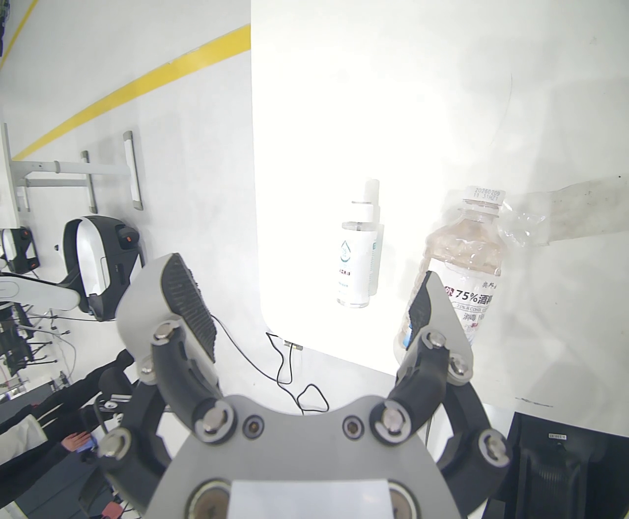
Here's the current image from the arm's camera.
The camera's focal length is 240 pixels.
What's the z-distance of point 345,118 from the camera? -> 25.6 centimetres from the camera.
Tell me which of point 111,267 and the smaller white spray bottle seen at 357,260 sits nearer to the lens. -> The nearer one is the smaller white spray bottle seen at 357,260.
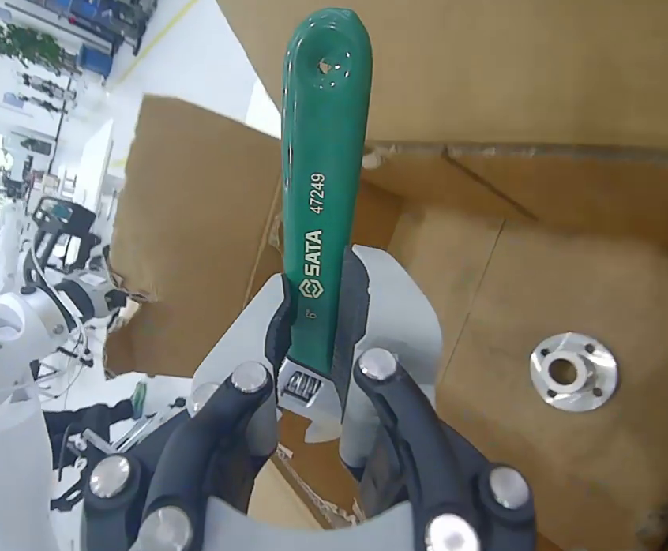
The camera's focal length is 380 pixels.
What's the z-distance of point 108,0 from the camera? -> 444.0 centimetres from the camera.
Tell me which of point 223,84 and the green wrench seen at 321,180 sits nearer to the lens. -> The nearer one is the green wrench seen at 321,180.
